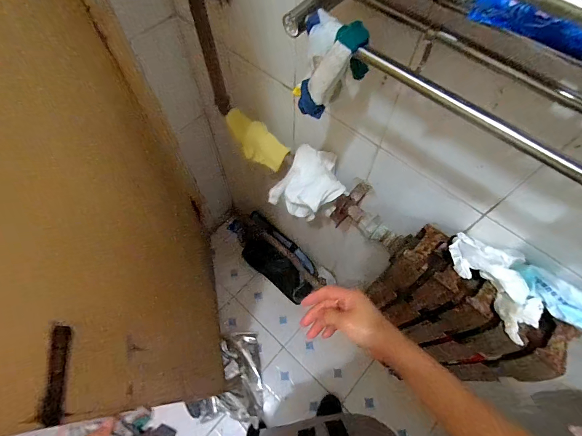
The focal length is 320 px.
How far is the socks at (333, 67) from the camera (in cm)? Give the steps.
Endpoints: (332, 16), (314, 118)
Physical size ≈ 11.5 cm
Size in the image = sqrt((332 - 314)^2 + (118 - 16)^2) = 104 px
Distance = focal length * physical size / size in the image = 320 * 11.5 / 104 = 35.4 cm
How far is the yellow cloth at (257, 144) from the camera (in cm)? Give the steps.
Endpoints: (227, 113), (280, 166)
Physical size ≈ 16.3 cm
Size in the image = sqrt((280 - 227)^2 + (166 - 113)^2) = 75 px
Distance = focal length * physical size / size in the image = 320 * 16.3 / 75 = 69.5 cm
